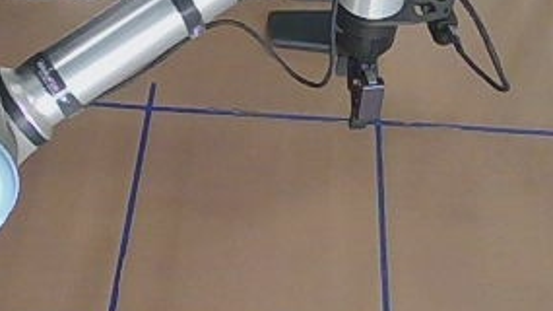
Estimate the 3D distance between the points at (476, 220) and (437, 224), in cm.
6.2
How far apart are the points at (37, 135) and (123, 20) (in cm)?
15.3
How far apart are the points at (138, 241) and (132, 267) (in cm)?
4.3
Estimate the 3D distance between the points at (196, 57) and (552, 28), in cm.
67.7
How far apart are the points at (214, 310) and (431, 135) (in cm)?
47.9
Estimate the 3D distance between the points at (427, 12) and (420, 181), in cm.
43.0
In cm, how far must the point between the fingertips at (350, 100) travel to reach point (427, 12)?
17.3
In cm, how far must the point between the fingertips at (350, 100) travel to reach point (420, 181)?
30.3
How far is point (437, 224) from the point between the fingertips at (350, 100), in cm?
31.2
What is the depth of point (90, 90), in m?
0.780
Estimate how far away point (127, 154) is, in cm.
119.9
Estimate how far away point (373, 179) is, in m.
1.168
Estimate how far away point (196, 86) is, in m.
1.278
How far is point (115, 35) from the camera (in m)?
0.770
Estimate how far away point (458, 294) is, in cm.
105.7
